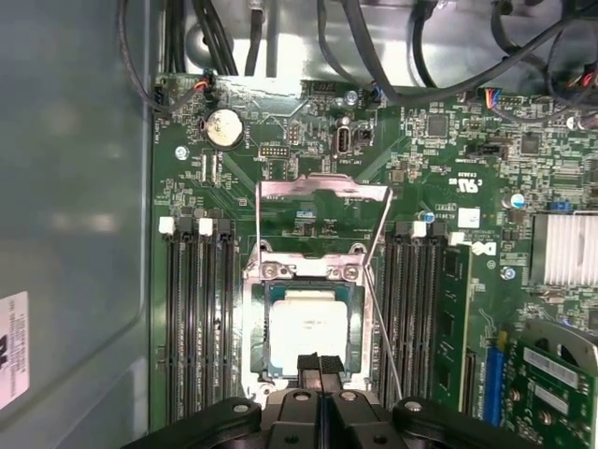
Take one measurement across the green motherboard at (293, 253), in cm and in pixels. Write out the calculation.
Actual size ≈ 22.7 cm
Opposite edges: (151, 253), (532, 253)
Apparent size = 532 − 151 = 381 px
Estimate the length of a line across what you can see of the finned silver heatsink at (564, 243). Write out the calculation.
Actual size ≈ 4.2 cm
Opposite edges: (564, 214), (564, 284)
Apparent size = 284 − 214 = 70 px
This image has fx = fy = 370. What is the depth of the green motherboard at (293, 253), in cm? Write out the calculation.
Distance from the camera = focal length × actual size / apparent size = 370 × 22.7 / 381 = 22.0 cm
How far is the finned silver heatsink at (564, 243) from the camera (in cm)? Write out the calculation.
Distance from the camera = focal length × actual size / apparent size = 370 × 4.2 / 70 = 22.2 cm
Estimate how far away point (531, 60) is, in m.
0.21
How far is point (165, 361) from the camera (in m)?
0.21
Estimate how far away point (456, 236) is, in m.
0.20
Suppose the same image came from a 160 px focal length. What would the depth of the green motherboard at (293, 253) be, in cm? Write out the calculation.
Distance from the camera = focal length × actual size / apparent size = 160 × 22.7 / 381 = 9.5 cm
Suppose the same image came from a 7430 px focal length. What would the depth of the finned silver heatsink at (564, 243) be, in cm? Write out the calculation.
Distance from the camera = focal length × actual size / apparent size = 7430 × 4.2 / 70 = 445.8 cm
